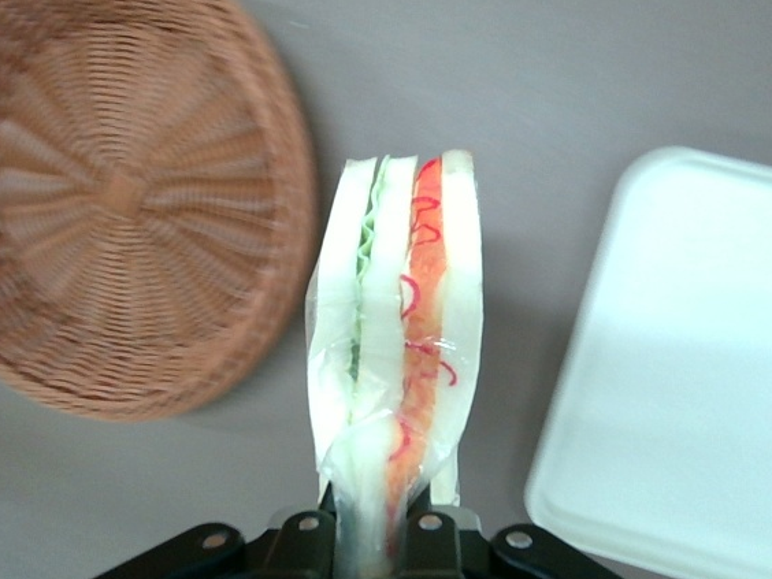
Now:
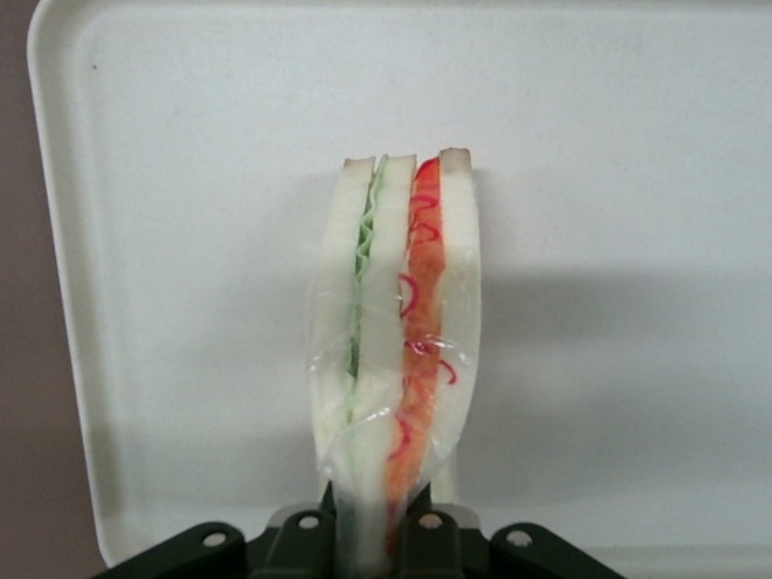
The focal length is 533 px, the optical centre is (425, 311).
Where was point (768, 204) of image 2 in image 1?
out of view
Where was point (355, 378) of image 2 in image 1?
moved
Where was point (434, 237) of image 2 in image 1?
moved
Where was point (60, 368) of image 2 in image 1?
[547, 374]
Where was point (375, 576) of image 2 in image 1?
moved
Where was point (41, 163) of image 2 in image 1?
[594, 249]
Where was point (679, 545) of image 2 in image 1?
out of view
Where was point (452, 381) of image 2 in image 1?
moved
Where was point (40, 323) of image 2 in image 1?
[548, 343]
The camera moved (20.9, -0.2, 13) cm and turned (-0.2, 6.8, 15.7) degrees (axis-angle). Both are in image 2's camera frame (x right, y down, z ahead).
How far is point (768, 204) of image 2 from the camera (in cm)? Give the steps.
Match in image 1: out of view, so can't triangulate
Depth ~ 22.2 cm
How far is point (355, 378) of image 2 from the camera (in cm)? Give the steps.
Match in image 1: it moved, so can't triangulate
Depth ~ 14.5 cm
